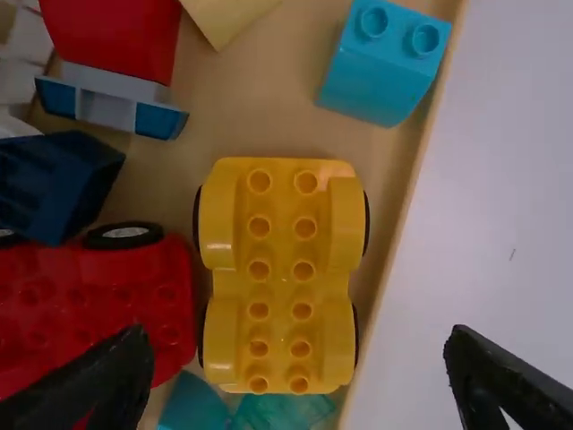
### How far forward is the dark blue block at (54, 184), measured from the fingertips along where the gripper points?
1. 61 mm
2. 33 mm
2. 33 mm

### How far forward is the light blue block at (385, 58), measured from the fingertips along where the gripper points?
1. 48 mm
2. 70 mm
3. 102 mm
1. 48 mm

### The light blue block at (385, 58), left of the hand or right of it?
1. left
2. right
2. right

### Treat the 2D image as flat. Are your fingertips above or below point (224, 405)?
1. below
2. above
2. above

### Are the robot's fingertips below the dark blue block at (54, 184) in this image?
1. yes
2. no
1. yes

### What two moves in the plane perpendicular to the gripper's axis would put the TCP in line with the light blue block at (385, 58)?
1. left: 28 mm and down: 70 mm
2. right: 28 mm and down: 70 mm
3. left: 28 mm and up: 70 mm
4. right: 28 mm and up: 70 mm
4. right: 28 mm and up: 70 mm

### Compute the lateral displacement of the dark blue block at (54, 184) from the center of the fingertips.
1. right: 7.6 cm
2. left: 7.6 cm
2. left: 7.6 cm

